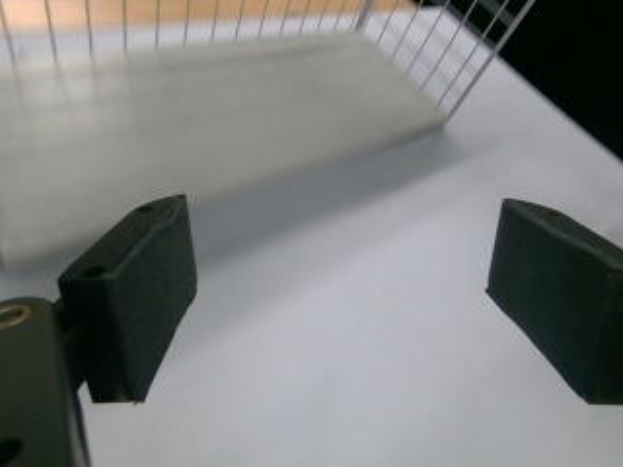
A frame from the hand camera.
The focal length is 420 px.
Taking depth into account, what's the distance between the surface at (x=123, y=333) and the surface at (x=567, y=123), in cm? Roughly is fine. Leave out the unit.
63

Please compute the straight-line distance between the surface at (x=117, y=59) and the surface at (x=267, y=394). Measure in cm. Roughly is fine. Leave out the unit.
27

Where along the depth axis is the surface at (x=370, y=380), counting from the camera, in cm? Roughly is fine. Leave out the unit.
25

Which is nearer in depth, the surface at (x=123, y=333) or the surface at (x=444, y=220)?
surface at (x=123, y=333)

